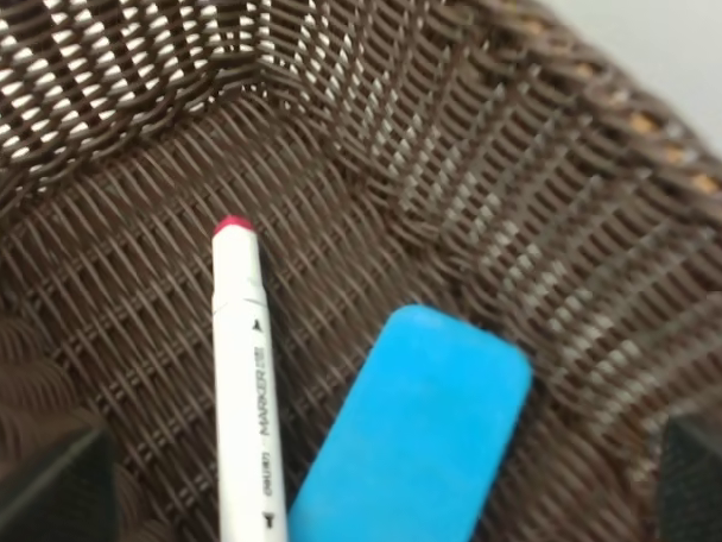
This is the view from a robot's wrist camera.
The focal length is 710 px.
Depth of point (689, 39) from the viewer?
[a] 594 millimetres
[b] 1052 millimetres
[c] 336 millimetres
[d] 189 millimetres
[c]

Between point (689, 39) and point (453, 295), how far is it?
[a] 84 millimetres
[b] 163 millimetres
[b]

depth from camera for point (634, 56)
[a] 1522 millimetres
[b] 346 millimetres
[c] 726 millimetres
[b]

Which is farther out, point (453, 295) or point (709, 521)?
[a] point (453, 295)
[b] point (709, 521)
[a]

Please determine whether point (719, 108) is closer to the camera than point (701, 470).
[a] Yes
[b] No
[b]

